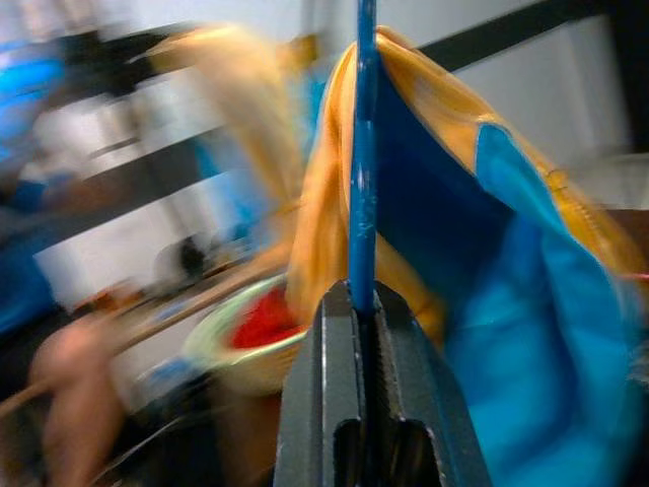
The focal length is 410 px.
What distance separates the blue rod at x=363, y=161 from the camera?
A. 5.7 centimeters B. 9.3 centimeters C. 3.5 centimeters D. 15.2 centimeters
B
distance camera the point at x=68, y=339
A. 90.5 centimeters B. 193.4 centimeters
A
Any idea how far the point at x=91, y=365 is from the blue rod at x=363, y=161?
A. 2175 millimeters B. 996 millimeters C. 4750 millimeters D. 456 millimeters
B
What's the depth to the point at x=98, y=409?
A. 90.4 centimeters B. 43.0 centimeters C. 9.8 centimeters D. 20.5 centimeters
A
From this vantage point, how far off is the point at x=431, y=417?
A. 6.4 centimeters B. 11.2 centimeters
A
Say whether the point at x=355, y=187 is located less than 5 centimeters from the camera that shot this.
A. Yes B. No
B
